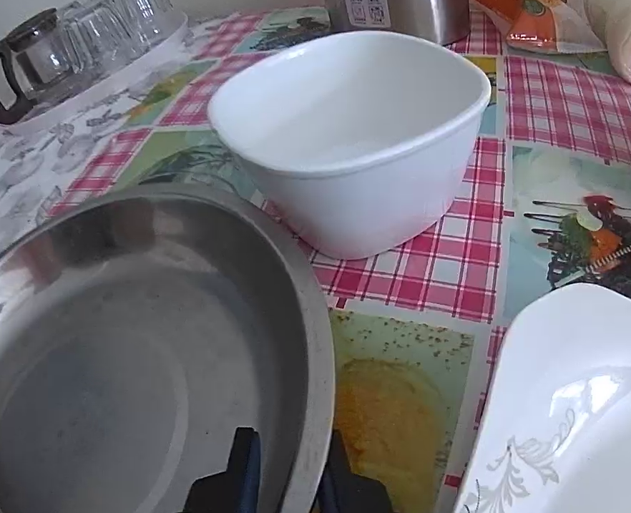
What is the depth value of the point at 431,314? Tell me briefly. The point at 431,314 is at a depth of 166 mm.
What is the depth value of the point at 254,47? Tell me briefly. The point at 254,47 is at a depth of 385 mm.
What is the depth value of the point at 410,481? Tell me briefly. The point at 410,481 is at a depth of 126 mm.
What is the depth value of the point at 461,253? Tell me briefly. The point at 461,253 is at a depth of 183 mm.
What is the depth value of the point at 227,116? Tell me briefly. The point at 227,116 is at a depth of 183 mm.
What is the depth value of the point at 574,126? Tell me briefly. The point at 574,126 is at a depth of 228 mm.
